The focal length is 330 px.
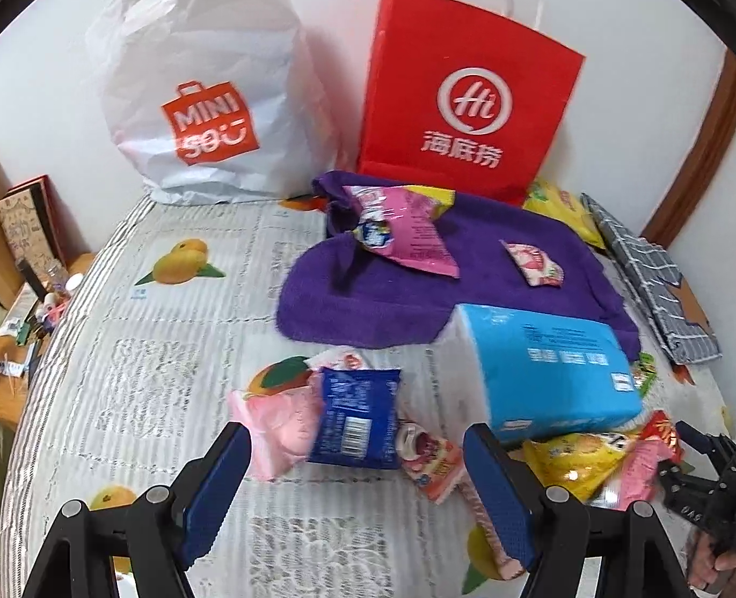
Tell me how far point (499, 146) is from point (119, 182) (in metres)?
0.59

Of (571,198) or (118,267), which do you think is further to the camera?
(571,198)

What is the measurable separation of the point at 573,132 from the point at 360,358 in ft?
1.71

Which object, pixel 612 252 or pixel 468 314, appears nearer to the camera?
pixel 468 314

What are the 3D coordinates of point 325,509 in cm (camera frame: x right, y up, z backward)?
(-2.3, -11.7, -15.7)

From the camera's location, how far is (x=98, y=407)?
166 millimetres

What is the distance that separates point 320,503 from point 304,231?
256 millimetres

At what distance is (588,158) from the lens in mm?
460

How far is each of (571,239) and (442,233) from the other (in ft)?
0.64

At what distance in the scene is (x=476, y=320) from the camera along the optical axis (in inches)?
7.86

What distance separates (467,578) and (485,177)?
40.8 cm

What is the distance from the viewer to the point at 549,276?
0.33m

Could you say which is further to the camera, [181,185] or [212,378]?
[181,185]

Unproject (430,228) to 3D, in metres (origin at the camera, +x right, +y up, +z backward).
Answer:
(0.053, 0.061, -0.277)

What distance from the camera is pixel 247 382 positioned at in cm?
20.6

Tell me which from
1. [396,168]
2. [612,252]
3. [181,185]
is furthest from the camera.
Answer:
[612,252]

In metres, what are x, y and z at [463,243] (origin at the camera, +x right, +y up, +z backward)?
(0.107, 0.064, -0.360)

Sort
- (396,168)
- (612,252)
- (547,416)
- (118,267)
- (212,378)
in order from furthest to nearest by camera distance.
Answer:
(612,252)
(396,168)
(118,267)
(212,378)
(547,416)

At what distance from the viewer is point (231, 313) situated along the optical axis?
243mm

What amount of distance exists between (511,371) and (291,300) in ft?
0.49

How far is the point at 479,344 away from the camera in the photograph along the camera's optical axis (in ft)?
0.61

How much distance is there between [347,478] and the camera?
17.3 centimetres

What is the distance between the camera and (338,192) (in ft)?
1.06
